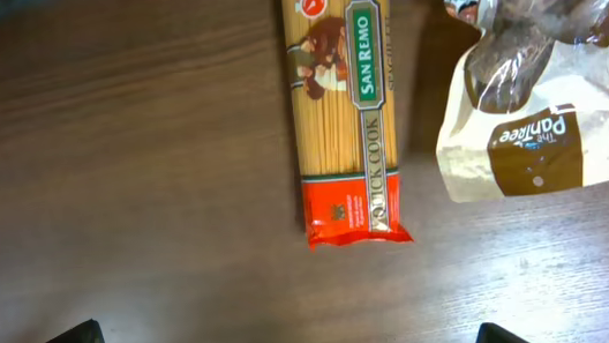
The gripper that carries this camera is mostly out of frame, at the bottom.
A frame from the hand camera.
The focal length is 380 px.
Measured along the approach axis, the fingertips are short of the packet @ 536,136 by 8.6 in.
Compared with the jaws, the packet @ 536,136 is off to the right.
